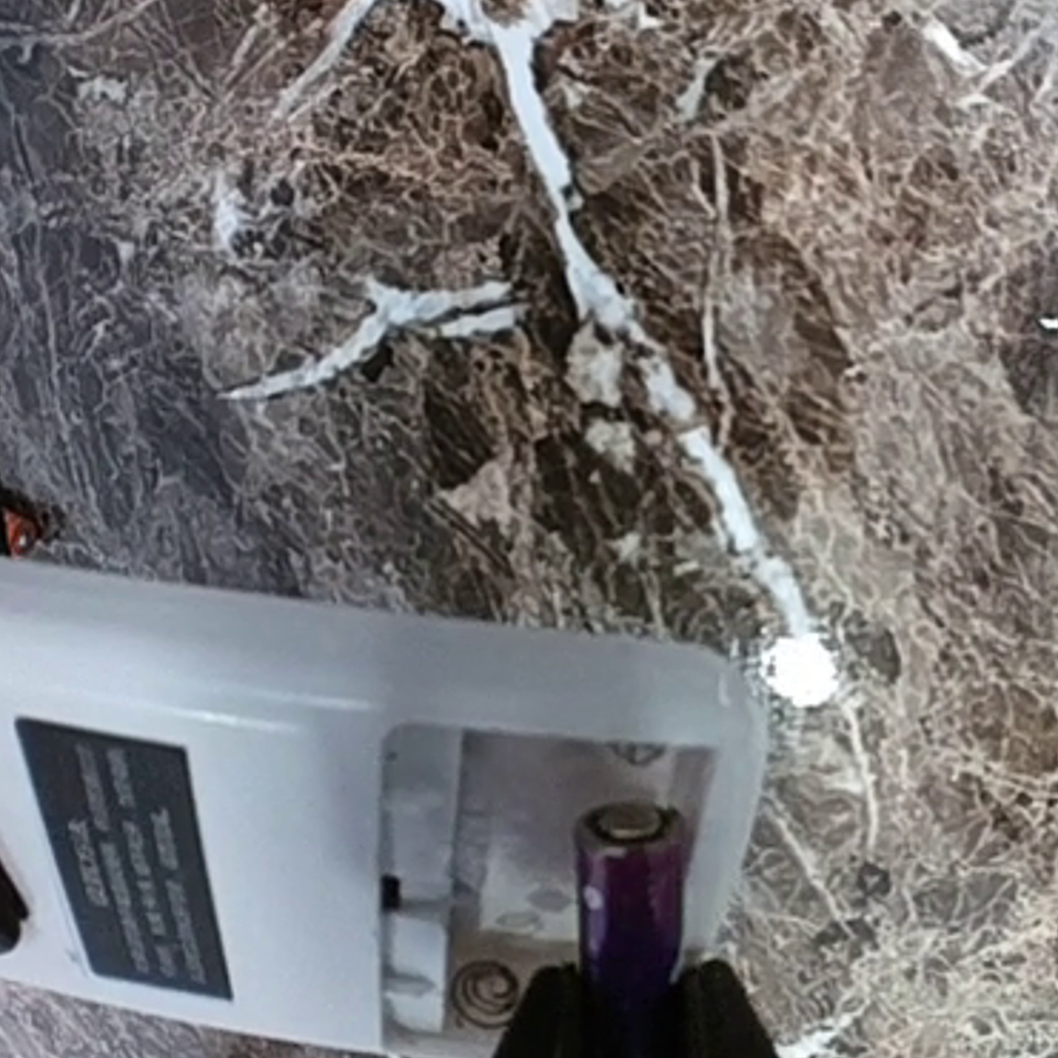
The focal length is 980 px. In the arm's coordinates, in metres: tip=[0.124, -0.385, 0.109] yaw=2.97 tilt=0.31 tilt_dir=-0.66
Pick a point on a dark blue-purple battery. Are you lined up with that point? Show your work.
Dark blue-purple battery: at (631, 842)
Spot straight below the gripper: (635, 1001)
Offset right in the picture ≈ 0.002 m
Offset up in the picture ≈ 0.028 m
Picture right, in the arm's axes = (cos(yaw), sin(yaw)) = (cos(2.97), sin(2.97)) = (-0.985, 0.171)
Picture up, in the arm's axes = (-sin(yaw), cos(yaw)) = (-0.171, -0.985)
Move = offset right · picture right + offset up · picture up = 0.002 · (-0.985, 0.171) + 0.028 · (-0.171, -0.985) = (-0.007, -0.027) m
Target = tip + move = (0.124, -0.385) + (-0.007, -0.027) = (0.117, -0.412) m
Distance to move = √((-0.007)² + (-0.027)²) = 0.028 m
Lined up (within 0.02 m)? 0.028 ≥ 0.02, so no
